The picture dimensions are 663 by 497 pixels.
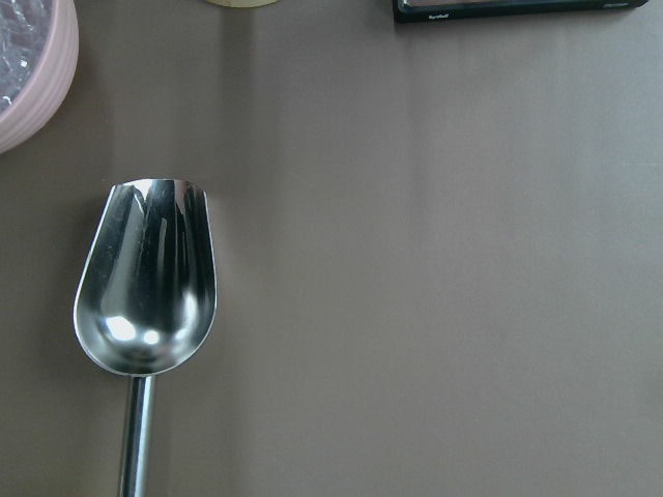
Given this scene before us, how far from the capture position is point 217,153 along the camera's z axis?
1.260ft

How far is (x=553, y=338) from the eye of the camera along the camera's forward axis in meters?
0.39

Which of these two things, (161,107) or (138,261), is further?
(161,107)

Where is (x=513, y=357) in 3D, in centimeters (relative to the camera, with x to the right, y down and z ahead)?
(14.7, 9.0, 39.1)

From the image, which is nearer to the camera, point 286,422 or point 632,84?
point 286,422

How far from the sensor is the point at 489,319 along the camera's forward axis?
39.1cm

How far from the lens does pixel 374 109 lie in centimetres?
39.3

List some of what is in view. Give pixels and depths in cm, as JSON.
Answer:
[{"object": "steel scoop", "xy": [146, 300], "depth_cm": 35.1}]

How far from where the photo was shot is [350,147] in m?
0.39

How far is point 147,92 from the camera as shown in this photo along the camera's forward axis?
0.38m

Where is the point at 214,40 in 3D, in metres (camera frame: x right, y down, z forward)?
(-0.095, -0.167, 0.388)

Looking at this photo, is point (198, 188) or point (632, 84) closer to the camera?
point (198, 188)

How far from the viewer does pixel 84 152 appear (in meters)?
0.38

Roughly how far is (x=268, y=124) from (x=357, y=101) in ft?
0.25

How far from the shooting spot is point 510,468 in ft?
1.27

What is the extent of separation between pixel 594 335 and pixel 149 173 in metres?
0.39

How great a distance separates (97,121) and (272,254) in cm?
17.4

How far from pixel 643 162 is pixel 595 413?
0.21 metres
